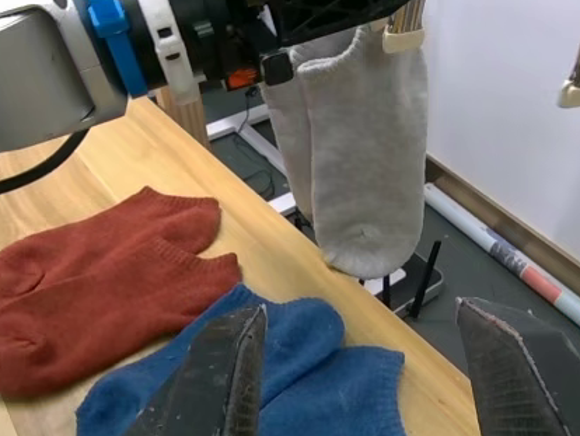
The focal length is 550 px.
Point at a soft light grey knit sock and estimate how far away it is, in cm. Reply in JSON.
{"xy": [366, 94], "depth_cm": 31.6}
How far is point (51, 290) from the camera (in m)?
0.39
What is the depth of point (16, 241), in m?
0.42
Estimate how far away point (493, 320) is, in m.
0.09
